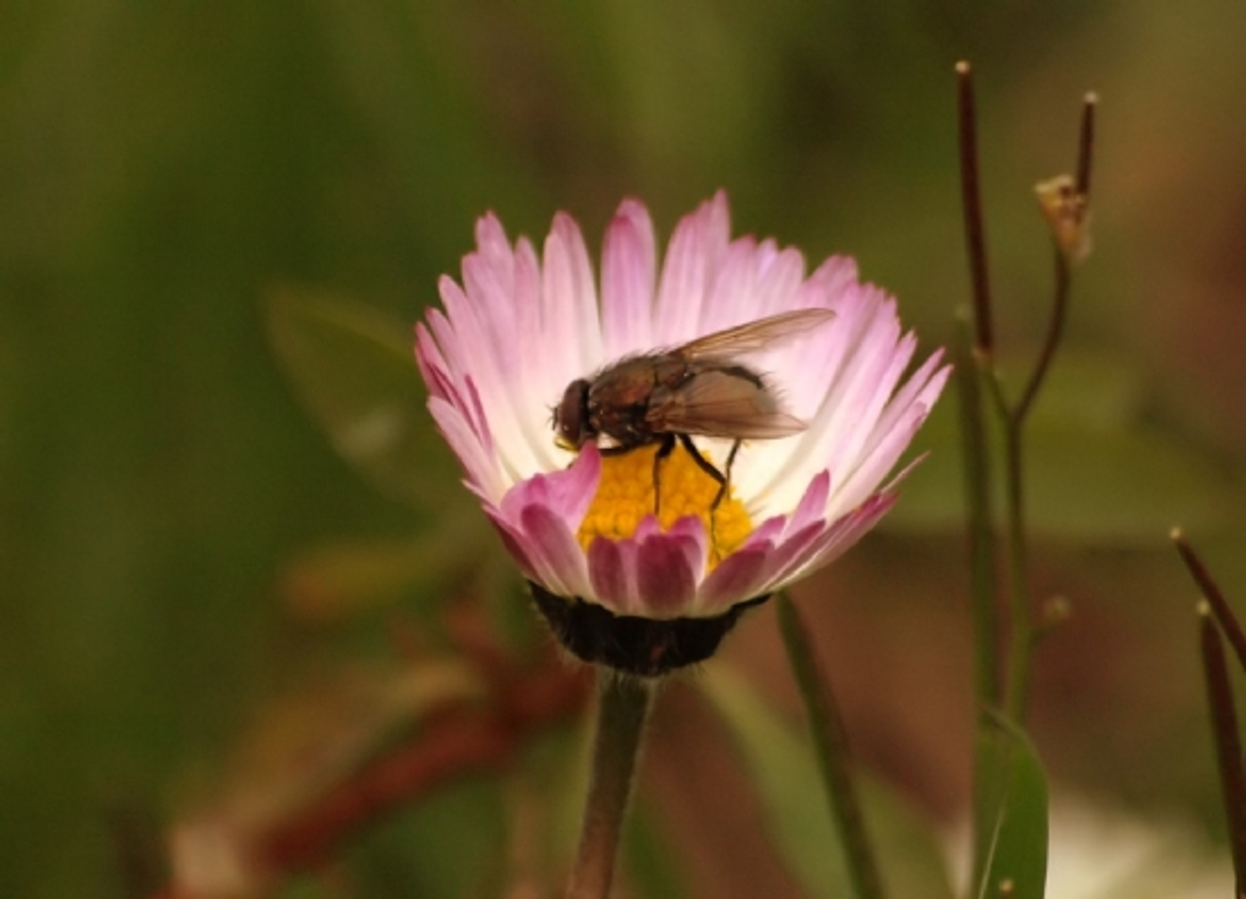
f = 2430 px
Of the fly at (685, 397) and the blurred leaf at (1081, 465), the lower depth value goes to the fly.
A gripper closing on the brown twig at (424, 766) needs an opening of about 0.2 centimeters.
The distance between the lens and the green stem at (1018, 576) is 7.4 centimeters.
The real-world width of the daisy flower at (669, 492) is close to 1.5 centimeters.
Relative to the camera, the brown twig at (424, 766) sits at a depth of 10.2 centimeters.
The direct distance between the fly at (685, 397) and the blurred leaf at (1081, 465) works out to 2.8 centimeters.
